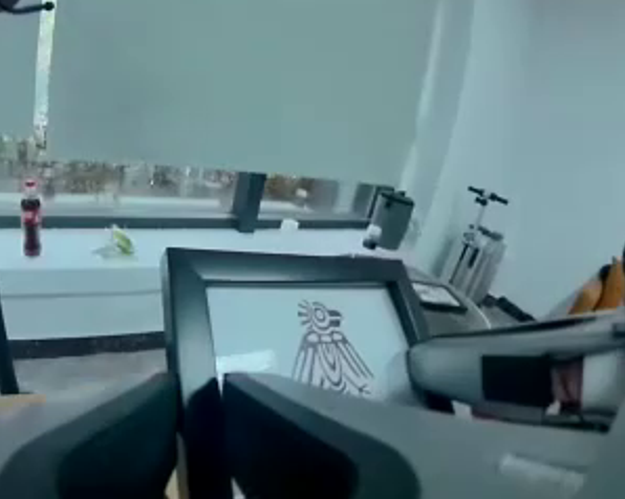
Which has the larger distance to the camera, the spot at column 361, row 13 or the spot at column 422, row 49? The spot at column 422, row 49.
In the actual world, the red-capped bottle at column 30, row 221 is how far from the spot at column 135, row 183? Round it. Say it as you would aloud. Forty-seven centimetres.
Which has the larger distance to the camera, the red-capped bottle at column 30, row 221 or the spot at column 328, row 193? The spot at column 328, row 193.
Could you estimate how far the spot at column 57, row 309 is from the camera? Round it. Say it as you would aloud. Seventy-five centimetres.
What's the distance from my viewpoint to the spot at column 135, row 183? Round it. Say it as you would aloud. One hundred six centimetres.
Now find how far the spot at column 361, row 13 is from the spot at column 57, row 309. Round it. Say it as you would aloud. One hundred sixty-two centimetres.
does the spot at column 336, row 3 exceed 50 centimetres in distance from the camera Yes.
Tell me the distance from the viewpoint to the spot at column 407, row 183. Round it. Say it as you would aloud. One hundred seventy-two centimetres.
